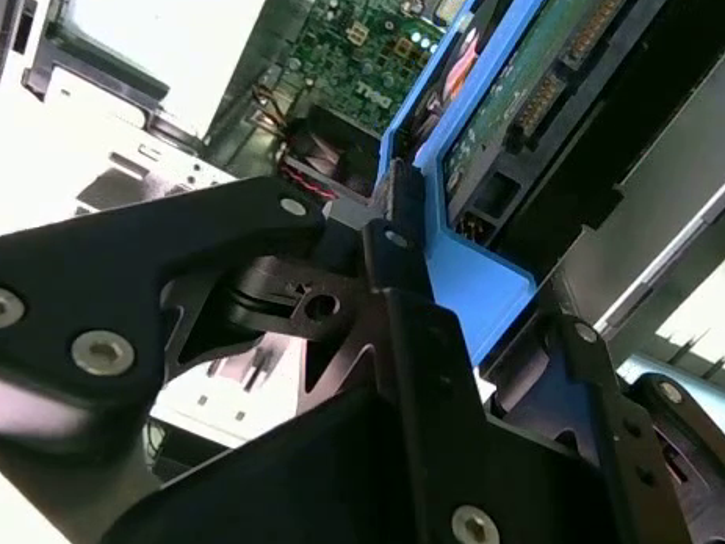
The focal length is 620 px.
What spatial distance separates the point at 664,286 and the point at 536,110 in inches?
9.23

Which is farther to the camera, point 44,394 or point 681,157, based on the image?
point 681,157

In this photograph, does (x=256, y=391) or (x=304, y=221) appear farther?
(x=256, y=391)

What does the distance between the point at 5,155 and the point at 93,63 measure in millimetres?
261

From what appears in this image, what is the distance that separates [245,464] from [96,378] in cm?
1.8

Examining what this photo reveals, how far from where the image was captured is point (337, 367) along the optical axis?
102 mm

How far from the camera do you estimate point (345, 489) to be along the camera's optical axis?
0.07m

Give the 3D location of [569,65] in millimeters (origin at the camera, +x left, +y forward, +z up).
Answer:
(-40, 117, 40)

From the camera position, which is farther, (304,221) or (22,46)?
(22,46)

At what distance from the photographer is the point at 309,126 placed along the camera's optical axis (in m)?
0.37

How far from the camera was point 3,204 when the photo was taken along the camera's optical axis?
52.8cm

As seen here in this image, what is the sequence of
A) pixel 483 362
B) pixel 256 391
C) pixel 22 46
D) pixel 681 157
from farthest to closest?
pixel 256 391 → pixel 681 157 → pixel 22 46 → pixel 483 362

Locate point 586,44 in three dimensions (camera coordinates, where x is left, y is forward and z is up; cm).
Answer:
(-4.3, 11.5, 4.4)

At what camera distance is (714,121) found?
0.35 metres

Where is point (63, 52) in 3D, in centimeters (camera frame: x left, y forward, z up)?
(13.5, 29.0, 9.9)

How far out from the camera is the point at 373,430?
3.14 inches

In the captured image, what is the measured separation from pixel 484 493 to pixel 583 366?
0.161 ft

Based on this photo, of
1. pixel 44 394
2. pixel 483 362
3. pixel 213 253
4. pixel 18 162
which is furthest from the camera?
pixel 18 162

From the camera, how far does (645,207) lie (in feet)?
1.21

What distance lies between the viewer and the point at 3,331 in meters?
0.07

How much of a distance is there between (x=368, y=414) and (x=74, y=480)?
34 mm

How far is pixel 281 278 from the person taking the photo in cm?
10.4
